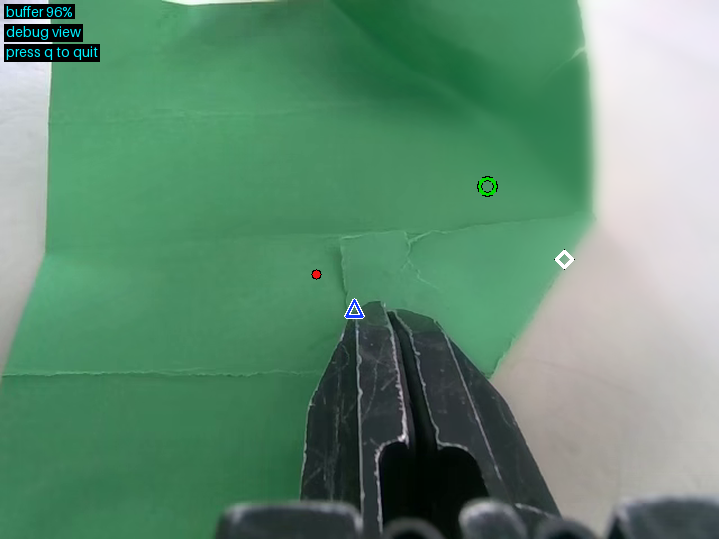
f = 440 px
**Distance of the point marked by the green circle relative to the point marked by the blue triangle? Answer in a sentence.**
The distance from the point marked by the blue triangle to the point marked by the green circle is 57 mm.

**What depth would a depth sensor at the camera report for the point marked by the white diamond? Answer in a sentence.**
The depth at the point marked by the white diamond is 121 mm.

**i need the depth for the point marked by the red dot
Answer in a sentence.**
From the lens, the point marked by the red dot is about 115 mm away.

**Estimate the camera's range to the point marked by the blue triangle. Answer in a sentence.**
The photo places the point marked by the blue triangle at a depth of 107 mm.

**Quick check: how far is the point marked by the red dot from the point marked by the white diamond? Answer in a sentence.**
The point marked by the red dot and the point marked by the white diamond sit about 68 mm from each other.

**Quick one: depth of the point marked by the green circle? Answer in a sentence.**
From the viewpoint of this photo, the point marked by the green circle is 131 mm away.

